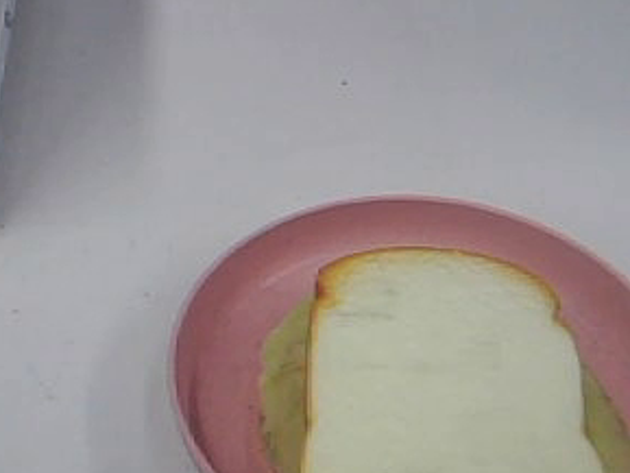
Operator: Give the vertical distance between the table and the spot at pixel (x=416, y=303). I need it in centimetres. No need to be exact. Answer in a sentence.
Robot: Relative to the table, the height of the spot at pixel (x=416, y=303) is 5 centimeters.
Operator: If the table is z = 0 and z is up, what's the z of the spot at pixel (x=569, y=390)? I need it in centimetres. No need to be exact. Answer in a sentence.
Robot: Measured up from the table, the spot at pixel (x=569, y=390) is at 5 centimeters.
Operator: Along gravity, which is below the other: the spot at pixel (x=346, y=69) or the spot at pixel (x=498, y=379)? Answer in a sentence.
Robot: The one that's lower is the spot at pixel (x=346, y=69).
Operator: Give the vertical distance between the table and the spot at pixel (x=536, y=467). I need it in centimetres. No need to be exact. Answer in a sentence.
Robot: Measured up from the table, the spot at pixel (x=536, y=467) is at 5 centimeters.
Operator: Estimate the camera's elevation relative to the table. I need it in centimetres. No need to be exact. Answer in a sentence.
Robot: The lens's height over the table is 35 centimeters.
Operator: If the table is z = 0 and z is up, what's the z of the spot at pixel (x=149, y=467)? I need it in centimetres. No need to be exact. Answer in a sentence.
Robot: Relative to the table, the height of the spot at pixel (x=149, y=467) is 0 centimeters.
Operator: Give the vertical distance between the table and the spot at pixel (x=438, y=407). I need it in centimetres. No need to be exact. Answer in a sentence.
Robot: Measured up from the table, the spot at pixel (x=438, y=407) is at 5 centimeters.
